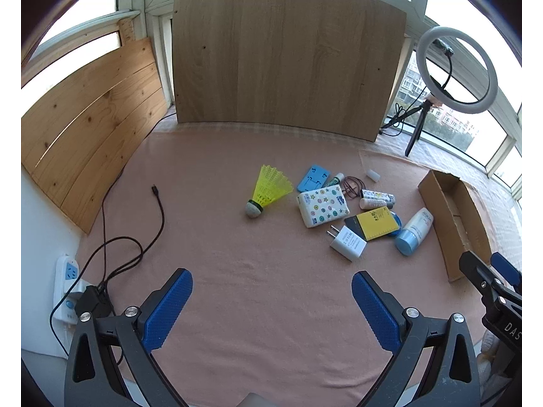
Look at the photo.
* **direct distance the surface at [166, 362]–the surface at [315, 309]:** 226mm.
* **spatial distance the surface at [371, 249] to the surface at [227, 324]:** 250mm.
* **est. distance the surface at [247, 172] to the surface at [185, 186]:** 122mm.
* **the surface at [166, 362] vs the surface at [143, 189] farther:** The surface at [143, 189].
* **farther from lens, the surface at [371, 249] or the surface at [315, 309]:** The surface at [371, 249].
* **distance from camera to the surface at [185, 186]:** 332mm.
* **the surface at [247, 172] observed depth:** 360mm.
